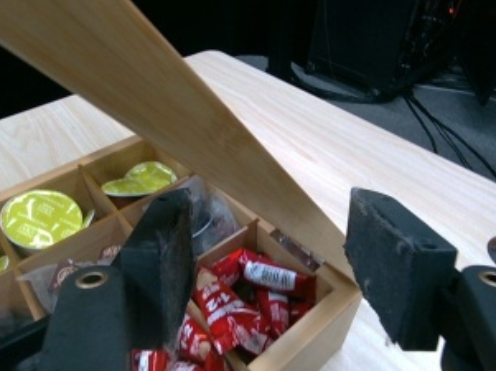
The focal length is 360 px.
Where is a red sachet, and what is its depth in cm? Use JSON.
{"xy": [239, 327], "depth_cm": 17.1}
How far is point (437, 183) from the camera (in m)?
0.377
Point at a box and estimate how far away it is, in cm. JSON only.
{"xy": [285, 365], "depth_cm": 17.5}
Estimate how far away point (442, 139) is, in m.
1.505
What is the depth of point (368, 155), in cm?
41.4
